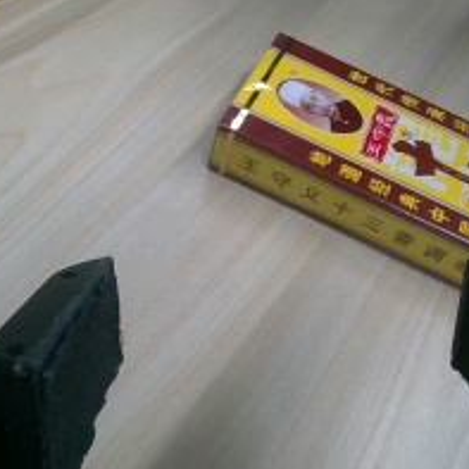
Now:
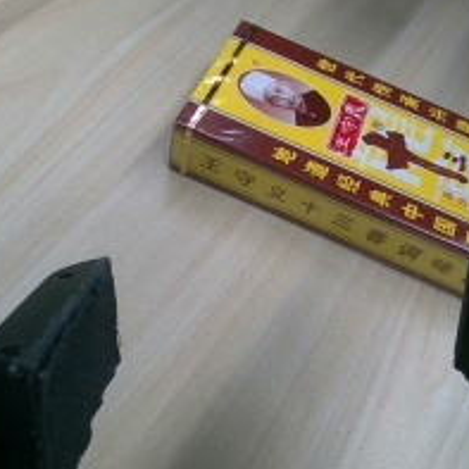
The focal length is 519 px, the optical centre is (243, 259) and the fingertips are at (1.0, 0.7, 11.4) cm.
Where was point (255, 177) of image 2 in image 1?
[292, 178]
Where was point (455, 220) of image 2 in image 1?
out of view
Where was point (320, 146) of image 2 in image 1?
[353, 152]
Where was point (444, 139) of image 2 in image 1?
[468, 149]
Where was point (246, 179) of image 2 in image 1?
[282, 180]
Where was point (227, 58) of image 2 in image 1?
[266, 67]
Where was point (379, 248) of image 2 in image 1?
[406, 250]
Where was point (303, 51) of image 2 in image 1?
[335, 62]
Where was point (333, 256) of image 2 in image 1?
[362, 256]
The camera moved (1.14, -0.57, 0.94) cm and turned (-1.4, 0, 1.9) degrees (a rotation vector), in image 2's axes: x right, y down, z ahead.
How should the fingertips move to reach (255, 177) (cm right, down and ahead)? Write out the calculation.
Same point in image 1: (292, 178)
Lens distortion: small
With the camera's turn undone = (292, 178) rotated by (1.4, 0, -1.9) degrees = (289, 163)
Parallax in x = 289 − 255 = 34 px
Pixels from centre = 289 − 243 = 46 px
Depth = (focal length × move right − pixels from centre × move ahead) ÷ parallax = (519 × 1.14 − 46 × 0.94) ÷ 34 = (591.66 − 43.24) ÷ 34 = 548.42 ÷ 34 = 16.1 cm
Right of the camera = (x − centre x) × depth ÷ focal length = (255 − 243) × 16.1 ÷ 519 = 0.4 cm
Down from the camera = (y − centre y) × depth ÷ focal length = (177 − 259) × 16.1 ÷ 519 = -2.5 cm
Offset = (right, down, depth) − fingertips = (0.4, -2.5, 16.1) − (1.0, 0.7, 11.4) = (-0.6, -3.2, 4.7) cm
Is that point where the fingertips would close? no
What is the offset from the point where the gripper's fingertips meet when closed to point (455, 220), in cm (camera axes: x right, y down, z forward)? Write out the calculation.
Same point in image 1: out of view, so can't triangulate
Estimated depth ≈ 15.8 cm
Right of the camera = (x − centre x) × depth ÷ focal length = (455 − 243) × 15.8 ÷ 519 = 6.5 cm
Down from the camera = (y − centre y) × depth ÷ focal length = (220 − 259) × 15.8 ÷ 519 = -1.2 cm
Offset = (right, down, depth) − fingertips = (6.5, -1.2, 15.8) − (1.0, 0.7, 11.4) = (5.5, -1.9, 4.4) cm
Is that point where the fingertips would close? no
